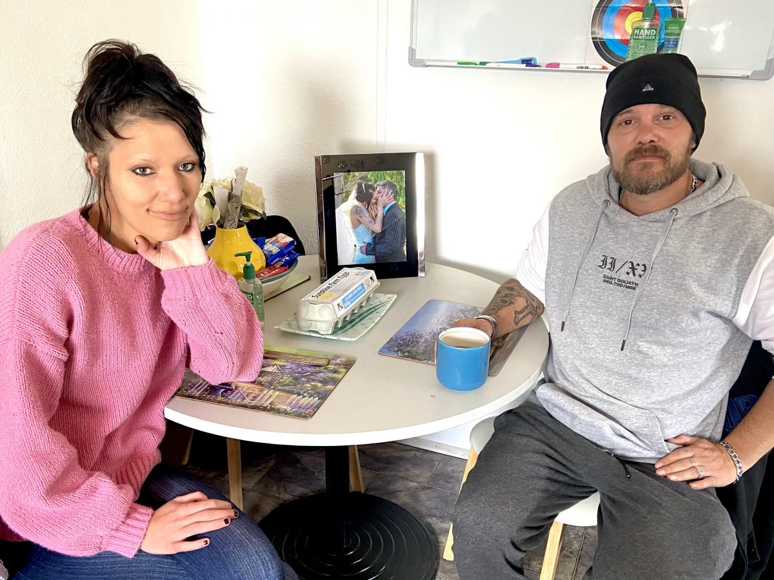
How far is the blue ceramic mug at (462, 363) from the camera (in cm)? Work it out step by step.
Edge pixels: (462, 326), (462, 391)
Real size ≈ 12.1 cm
Apparent size = 391 - 326 = 65 px
Focal length ≈ 640 px
Depth = focal length · real size / apparent size = 640 · 12.1 / 65 = 119.1 cm
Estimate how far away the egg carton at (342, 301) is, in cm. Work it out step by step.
Edge pixels: (299, 328), (374, 273)
Real size ≈ 20.9 cm
Apparent size = √((374 - 299)² + (328 - 273)²) = 93 px
Depth = focal length · real size / apparent size = 640 · 20.9 / 93 = 143.8 cm
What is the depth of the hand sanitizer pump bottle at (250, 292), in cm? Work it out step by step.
Edge pixels: (240, 252), (262, 325)
Real size ≈ 16.8 cm
Apparent size = √((262 - 240)² + (325 - 252)²) = 76 px
Depth = focal length · real size / apparent size = 640 · 16.8 / 76 = 141.5 cm
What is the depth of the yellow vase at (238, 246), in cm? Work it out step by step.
Edge pixels: (229, 228), (258, 272)
Real size ≈ 12.4 cm
Apparent size = √((258 - 229)² + (272 - 228)²) = 53 px
Depth = focal length · real size / apparent size = 640 · 12.4 / 53 = 149.7 cm
